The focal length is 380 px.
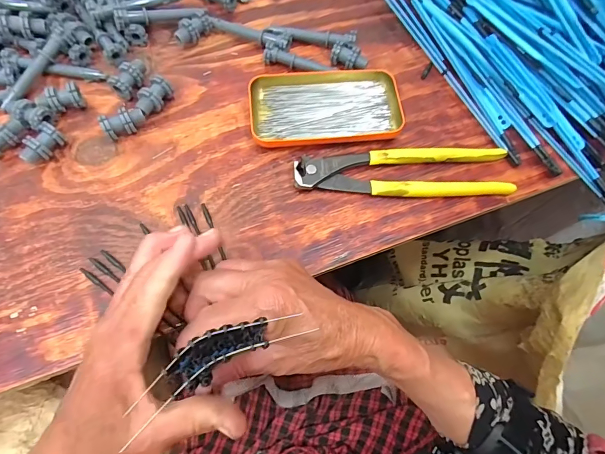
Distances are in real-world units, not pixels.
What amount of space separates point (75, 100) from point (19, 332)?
0.690 feet

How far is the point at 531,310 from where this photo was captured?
20.33 inches

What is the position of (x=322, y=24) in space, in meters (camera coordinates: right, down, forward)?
(0.023, -0.228, 0.429)

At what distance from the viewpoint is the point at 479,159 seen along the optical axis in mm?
368

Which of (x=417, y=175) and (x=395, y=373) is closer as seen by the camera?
(x=395, y=373)

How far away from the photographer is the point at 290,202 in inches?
13.59

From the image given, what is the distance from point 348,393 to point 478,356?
374 mm

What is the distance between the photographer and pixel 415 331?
739 mm

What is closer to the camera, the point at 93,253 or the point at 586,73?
the point at 93,253

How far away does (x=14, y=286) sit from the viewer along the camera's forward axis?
0.31 m

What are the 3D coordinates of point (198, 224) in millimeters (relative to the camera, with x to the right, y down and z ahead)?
(-90, -2, 333)

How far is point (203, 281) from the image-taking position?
272 mm

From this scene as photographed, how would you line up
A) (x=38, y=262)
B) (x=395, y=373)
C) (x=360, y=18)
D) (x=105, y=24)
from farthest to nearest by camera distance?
(x=360, y=18), (x=105, y=24), (x=38, y=262), (x=395, y=373)

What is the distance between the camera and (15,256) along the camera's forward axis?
0.32m

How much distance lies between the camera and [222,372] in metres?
0.25

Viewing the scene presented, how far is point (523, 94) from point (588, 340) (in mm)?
435

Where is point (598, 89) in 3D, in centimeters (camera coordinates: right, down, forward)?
(27.7, -12.9, 35.7)

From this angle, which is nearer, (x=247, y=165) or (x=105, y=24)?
(x=247, y=165)

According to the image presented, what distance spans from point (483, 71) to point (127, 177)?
1.207 ft

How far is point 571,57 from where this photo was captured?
14.48 inches

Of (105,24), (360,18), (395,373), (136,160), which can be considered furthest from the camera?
(360,18)

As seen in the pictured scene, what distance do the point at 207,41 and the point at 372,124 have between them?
0.20 meters

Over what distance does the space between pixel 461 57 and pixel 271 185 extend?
24.4cm
